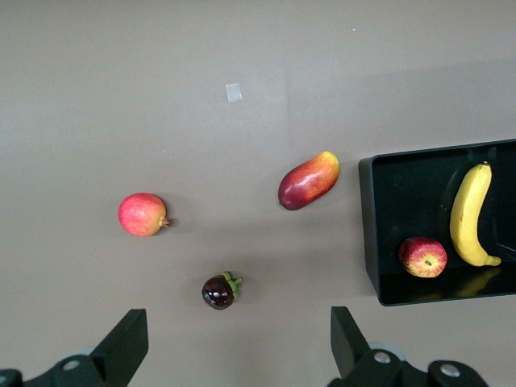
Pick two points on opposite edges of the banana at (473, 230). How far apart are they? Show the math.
True span ≈ 16.5 cm
Opposite edges: (467, 172), (477, 265)
Span in pixels = √((477 − 467)² + (265 − 172)²) = 94 px
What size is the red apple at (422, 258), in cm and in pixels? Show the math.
True span ≈ 6.8 cm
Opposite edges: (422, 236), (422, 276)
Span in pixels = 276 − 236 = 40 px
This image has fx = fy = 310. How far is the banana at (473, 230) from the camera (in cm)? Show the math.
Distance from the camera = focal length × true span ÷ span in pixels = 310 × 16.5 ÷ 94 = 54.4 cm
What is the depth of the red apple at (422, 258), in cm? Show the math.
Distance from the camera = focal length × true span ÷ span in pixels = 310 × 6.8 ÷ 40 = 52.7 cm
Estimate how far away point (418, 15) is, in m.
0.514
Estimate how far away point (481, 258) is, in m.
0.544
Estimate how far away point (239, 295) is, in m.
0.601
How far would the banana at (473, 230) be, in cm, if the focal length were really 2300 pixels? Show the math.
Distance from the camera = focal length × true span ÷ span in pixels = 2300 × 16.5 ÷ 94 = 403.7 cm
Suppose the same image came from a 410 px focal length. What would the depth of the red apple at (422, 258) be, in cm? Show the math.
Distance from the camera = focal length × true span ÷ span in pixels = 410 × 6.8 ÷ 40 = 69.7 cm
